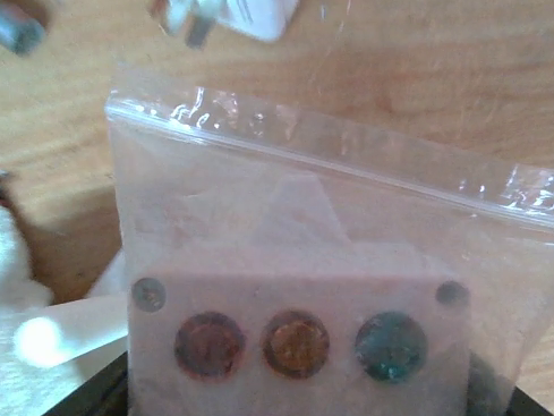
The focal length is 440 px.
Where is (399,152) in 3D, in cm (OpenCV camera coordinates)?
(5.0, -2.3, 17.9)

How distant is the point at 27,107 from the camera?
188 mm

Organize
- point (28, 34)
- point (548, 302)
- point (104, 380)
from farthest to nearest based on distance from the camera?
point (28, 34) > point (548, 302) > point (104, 380)

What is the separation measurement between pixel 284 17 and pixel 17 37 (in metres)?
0.107

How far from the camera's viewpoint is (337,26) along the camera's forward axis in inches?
6.93

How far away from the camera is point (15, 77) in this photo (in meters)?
0.190

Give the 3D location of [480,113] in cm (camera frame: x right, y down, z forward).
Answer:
(7.9, -3.6, 16.7)

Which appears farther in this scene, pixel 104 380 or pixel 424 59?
pixel 424 59

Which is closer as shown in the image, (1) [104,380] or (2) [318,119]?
(1) [104,380]

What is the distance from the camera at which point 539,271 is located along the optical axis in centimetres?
16.1

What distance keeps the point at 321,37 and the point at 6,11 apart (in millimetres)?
124

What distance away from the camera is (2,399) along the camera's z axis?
115mm

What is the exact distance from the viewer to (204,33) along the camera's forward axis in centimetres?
17.7

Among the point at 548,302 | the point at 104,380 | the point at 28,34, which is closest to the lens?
the point at 104,380

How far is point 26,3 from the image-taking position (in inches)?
7.55

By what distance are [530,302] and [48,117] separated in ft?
0.676

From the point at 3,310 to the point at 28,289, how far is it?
12 millimetres

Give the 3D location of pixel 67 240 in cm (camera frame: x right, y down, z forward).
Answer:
(-8.5, 1.3, 18.1)

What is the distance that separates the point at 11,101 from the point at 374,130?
0.152 m

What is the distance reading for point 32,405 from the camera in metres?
0.117

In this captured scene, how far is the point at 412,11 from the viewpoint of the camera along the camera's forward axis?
0.173 meters

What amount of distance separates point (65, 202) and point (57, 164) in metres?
0.016
